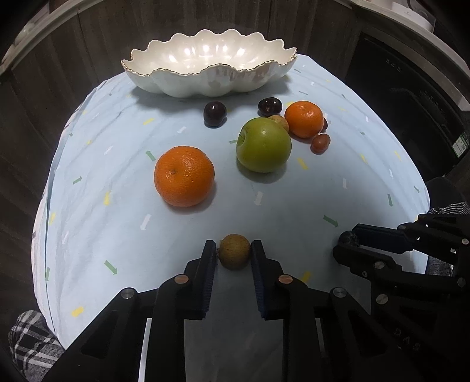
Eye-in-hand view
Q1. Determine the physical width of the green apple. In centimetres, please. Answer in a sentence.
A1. The green apple measures 4.5 centimetres across.

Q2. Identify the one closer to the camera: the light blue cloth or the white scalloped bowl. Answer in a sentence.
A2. Of the light blue cloth and the white scalloped bowl, the camera is closer to the light blue cloth.

